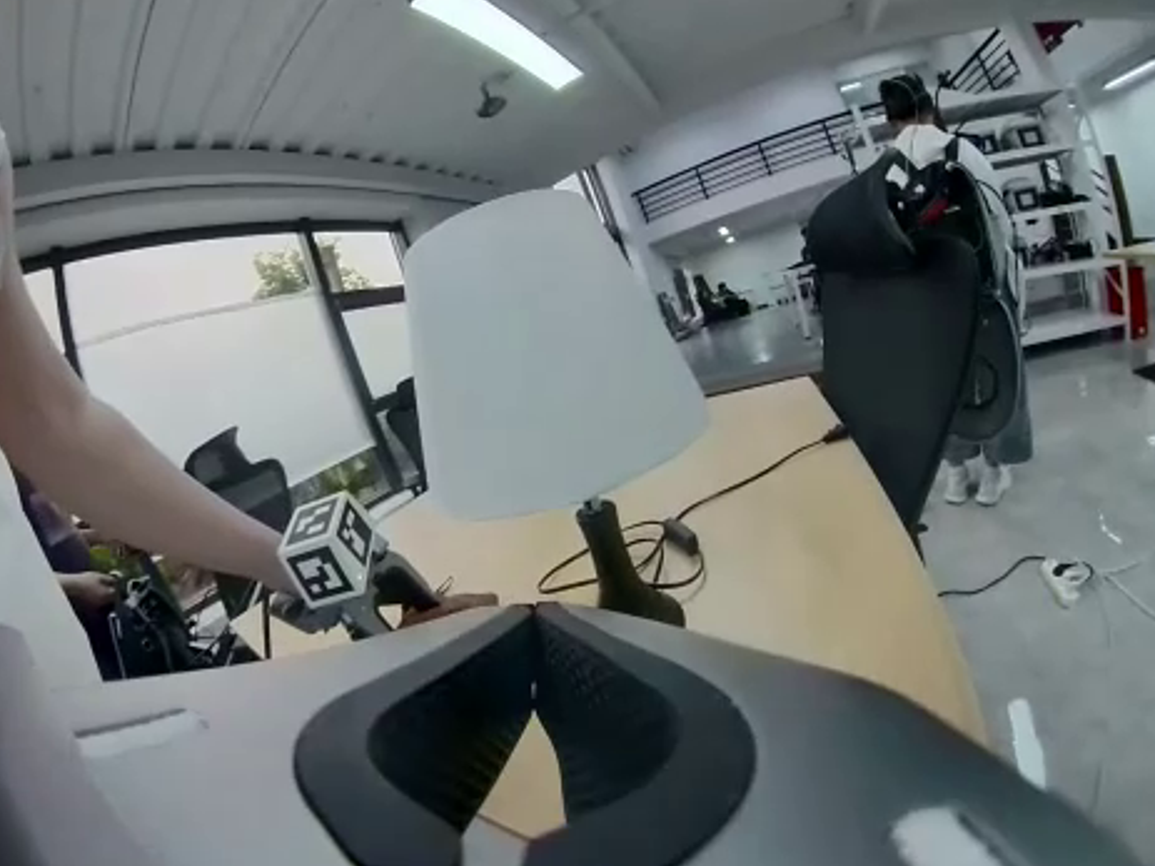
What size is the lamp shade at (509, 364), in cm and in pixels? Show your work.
Real span ≈ 15.1 cm
Edge pixels: (420, 409), (648, 295)
Span in the image = √((648 − 420)² + (409 − 295)²) = 255 px
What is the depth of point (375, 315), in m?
2.856
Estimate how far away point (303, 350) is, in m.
2.386
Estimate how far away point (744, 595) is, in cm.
30.5
